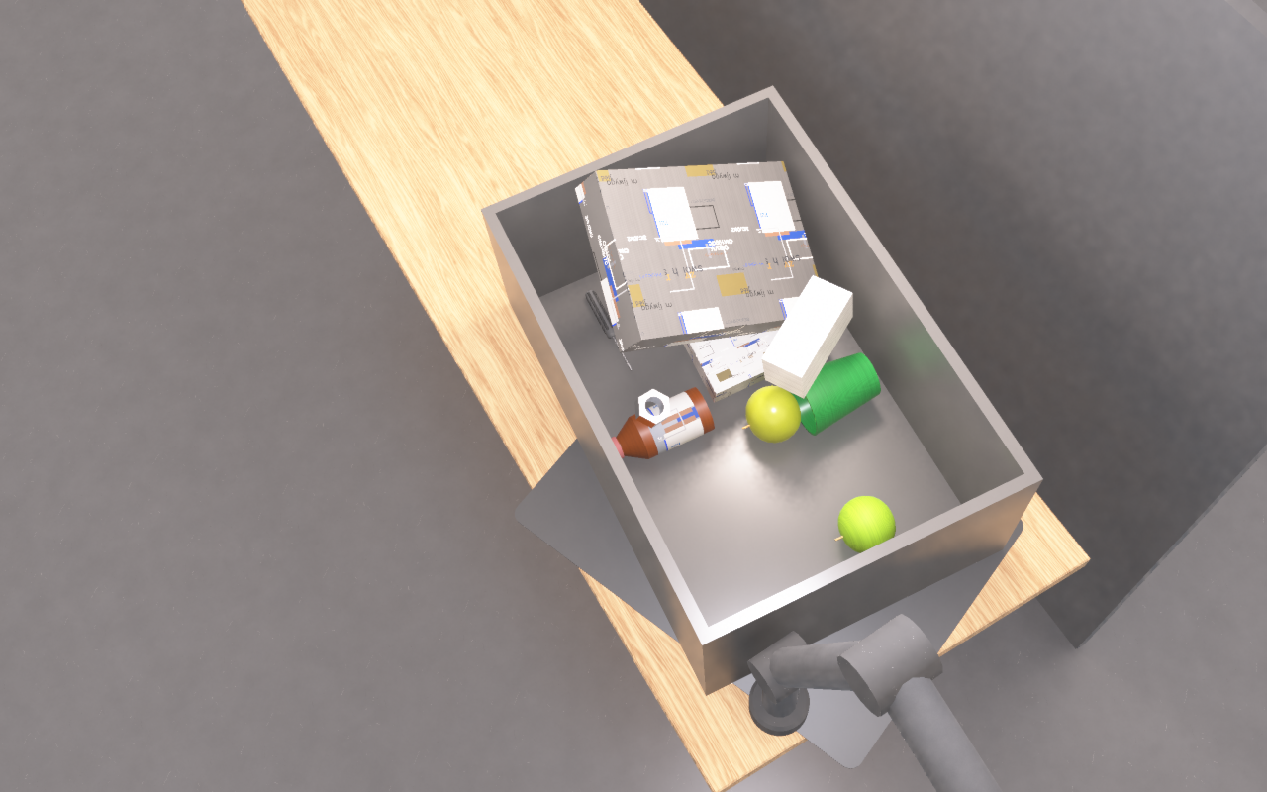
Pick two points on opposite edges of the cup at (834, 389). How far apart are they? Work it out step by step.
True size ≈ 6.3 cm
Opposite edges: (821, 370), (849, 412)
Size in pixels = √((849 − 821)² + (412 − 370)²) = 50 px
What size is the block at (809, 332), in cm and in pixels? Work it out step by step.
True size ≈ 13.8 cm
Opposite edges: (778, 385), (838, 286)
Size in pixels = √((838 − 778)² + (385 − 286)²) = 116 px
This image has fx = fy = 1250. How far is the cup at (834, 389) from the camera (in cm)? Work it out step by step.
Depth = focal length × true size ÷ size in pixels = 1250 × 6.3 ÷ 50 = 157.5 cm
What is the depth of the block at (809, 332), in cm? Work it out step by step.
Depth = focal length × true size ÷ size in pixels = 1250 × 13.8 ÷ 116 = 148.7 cm
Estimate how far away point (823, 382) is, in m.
1.53
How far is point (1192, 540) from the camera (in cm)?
230.8
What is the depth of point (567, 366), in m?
1.41
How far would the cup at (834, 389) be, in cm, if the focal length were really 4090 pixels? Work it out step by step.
Depth = focal length × true size ÷ size in pixels = 4090 × 6.3 ÷ 50 = 515.3 cm
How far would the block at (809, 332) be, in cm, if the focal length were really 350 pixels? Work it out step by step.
Depth = focal length × true size ÷ size in pixels = 350 × 13.8 ÷ 116 = 41.6 cm
